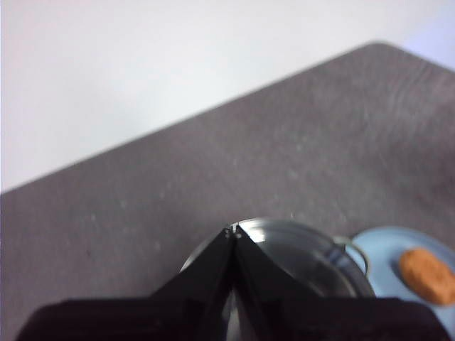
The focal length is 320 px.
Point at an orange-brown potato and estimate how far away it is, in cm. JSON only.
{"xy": [427, 275], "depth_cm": 48.1}
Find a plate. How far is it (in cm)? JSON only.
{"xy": [384, 243], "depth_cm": 56.6}
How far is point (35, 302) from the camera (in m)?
0.564
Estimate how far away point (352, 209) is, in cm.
63.0
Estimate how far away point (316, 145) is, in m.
0.764
